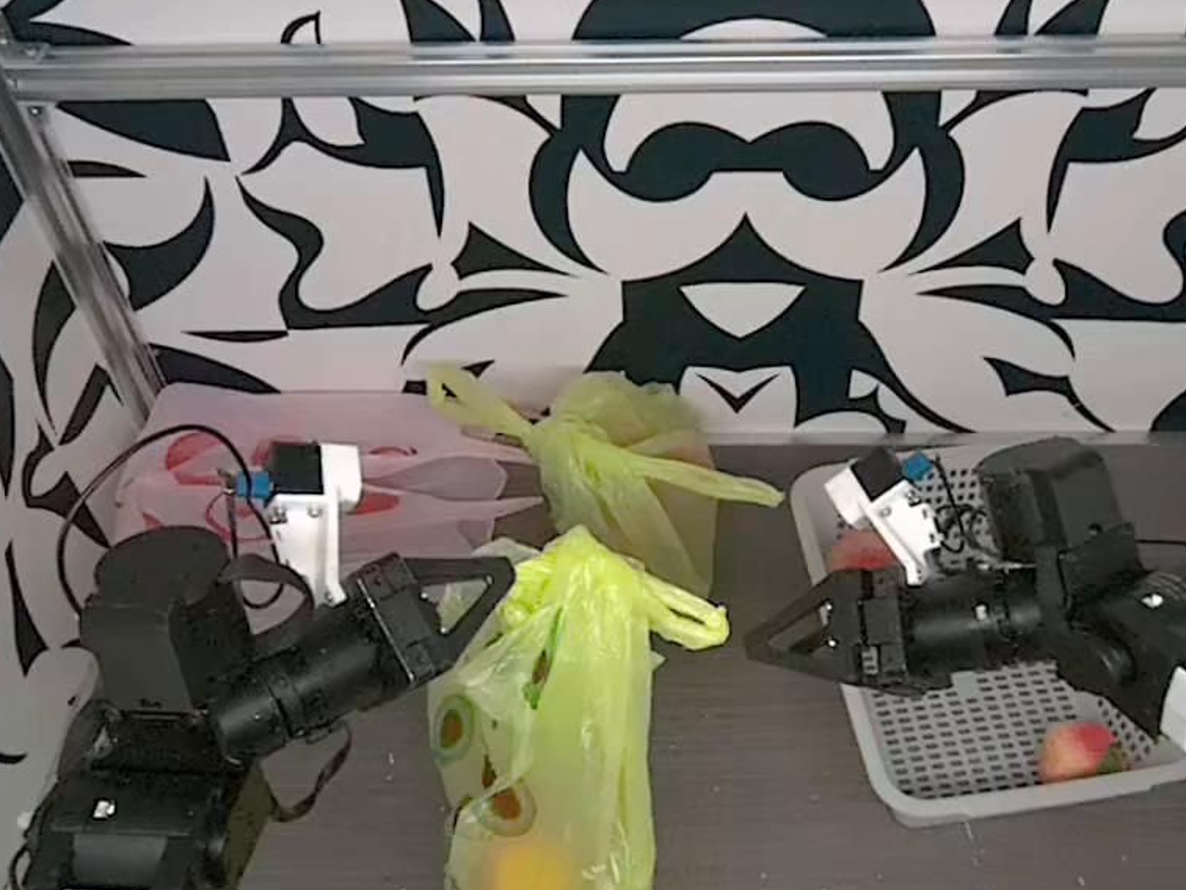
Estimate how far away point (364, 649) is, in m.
0.603
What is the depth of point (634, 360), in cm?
118.3
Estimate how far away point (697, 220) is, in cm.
108.0
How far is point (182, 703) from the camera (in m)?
0.518
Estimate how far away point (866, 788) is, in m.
0.870
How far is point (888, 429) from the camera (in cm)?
126.5
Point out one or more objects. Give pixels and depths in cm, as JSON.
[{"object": "aluminium frame bar", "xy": [920, 65], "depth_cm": 94.3}, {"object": "peach back basket", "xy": [1070, 751], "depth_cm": 93.0}]
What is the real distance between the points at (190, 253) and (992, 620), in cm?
83.2
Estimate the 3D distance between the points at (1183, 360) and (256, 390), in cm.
93.7
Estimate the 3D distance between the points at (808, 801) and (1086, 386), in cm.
55.7
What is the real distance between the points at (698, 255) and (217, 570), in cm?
68.1
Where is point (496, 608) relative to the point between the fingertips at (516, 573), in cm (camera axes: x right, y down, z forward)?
-0.9, 1.9, -1.3
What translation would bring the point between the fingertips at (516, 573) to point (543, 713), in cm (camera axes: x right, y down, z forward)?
1.5, 8.0, 0.2
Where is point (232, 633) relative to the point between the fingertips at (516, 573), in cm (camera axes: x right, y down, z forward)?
-11.0, 2.6, -13.8
